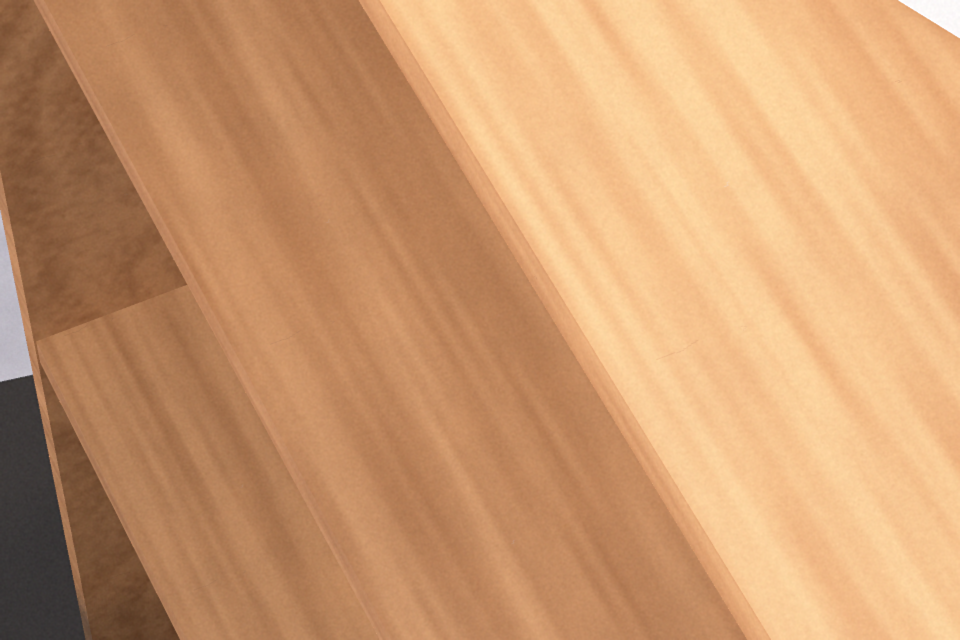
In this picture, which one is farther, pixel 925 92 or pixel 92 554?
pixel 92 554

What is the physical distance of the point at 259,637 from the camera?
2.965 ft

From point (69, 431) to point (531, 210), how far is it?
469 millimetres

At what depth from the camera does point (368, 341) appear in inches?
28.89

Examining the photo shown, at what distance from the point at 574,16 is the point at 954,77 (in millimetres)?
49

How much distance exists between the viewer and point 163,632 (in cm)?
105.7

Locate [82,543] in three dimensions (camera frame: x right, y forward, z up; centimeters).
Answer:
(-9.4, 101.7, -5.3)

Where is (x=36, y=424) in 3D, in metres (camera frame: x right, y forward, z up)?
(-0.120, 1.167, -0.028)

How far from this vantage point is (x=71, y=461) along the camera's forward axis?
993 mm

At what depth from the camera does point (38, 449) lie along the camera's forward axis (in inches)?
45.73

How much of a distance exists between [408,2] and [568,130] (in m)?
0.030

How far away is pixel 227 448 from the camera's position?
93.5 centimetres

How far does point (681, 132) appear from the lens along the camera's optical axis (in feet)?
1.752

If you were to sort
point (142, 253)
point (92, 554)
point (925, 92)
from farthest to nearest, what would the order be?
point (92, 554) → point (142, 253) → point (925, 92)

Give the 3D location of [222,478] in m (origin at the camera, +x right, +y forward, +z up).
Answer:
(-0.056, 0.930, -0.034)

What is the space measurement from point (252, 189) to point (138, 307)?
209 mm

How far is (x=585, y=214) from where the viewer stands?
52.6 centimetres

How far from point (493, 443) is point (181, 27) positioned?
0.365 feet

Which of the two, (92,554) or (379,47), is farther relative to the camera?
(92,554)

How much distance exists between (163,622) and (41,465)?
117mm

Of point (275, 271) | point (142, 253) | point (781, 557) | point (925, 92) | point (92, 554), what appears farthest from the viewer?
point (92, 554)

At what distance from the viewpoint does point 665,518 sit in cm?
70.8
